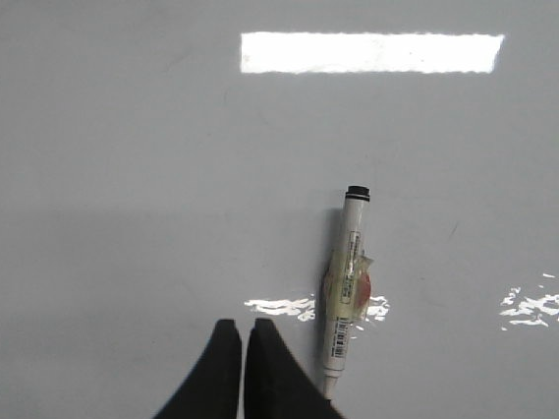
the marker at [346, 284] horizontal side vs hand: right
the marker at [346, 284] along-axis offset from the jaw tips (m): 0.162
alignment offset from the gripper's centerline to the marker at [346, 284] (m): 0.064 to the right; 0.070 down
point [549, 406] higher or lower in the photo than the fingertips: lower
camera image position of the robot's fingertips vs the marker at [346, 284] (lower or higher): lower
